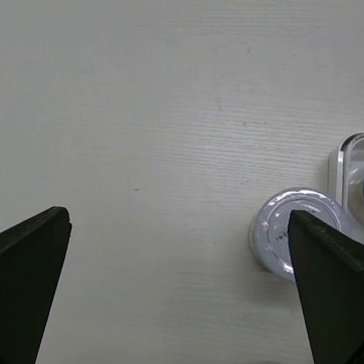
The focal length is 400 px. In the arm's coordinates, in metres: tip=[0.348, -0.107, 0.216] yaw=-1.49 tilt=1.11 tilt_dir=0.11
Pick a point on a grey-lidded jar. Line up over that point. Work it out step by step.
Grey-lidded jar: pixel (276, 222)
Going straight down, the gripper lands at: (200, 243)
Gap right in the picture ~ 0.053 m
Gap up in the picture ~ 0.010 m
Picture right, in the arm's axes = (cos(yaw), sin(yaw)) = (cos(-1.49), sin(-1.49)) = (0.081, -0.997)
Picture up, in the arm's axes = (-sin(yaw), cos(yaw)) = (0.997, 0.081)
Move = gap right * picture right + gap up * picture up = 0.053 * (0.081, -0.997) + 0.010 * (0.997, 0.081) = (0.014, -0.052) m
Goal = tip + move = (0.348, -0.107) + (0.014, -0.052) = (0.362, -0.159) m
Length of the move = sqrt(0.014**2 + (-0.052)**2) = 0.054 m
Already lined up (within 0.02 m)? 0.054 >= 0.02, so no
